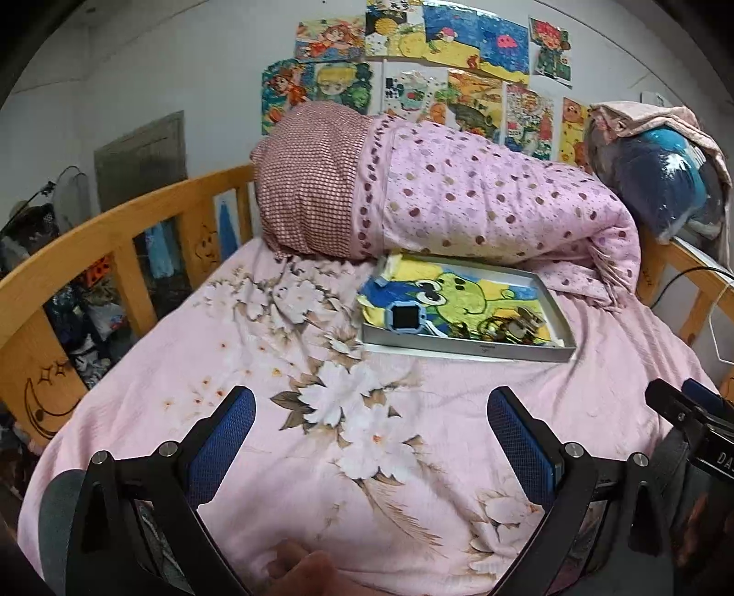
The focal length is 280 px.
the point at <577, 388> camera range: 32 cm
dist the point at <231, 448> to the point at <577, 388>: 43 cm
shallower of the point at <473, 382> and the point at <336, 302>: the point at <473, 382>
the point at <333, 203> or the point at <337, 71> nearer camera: the point at <333, 203>
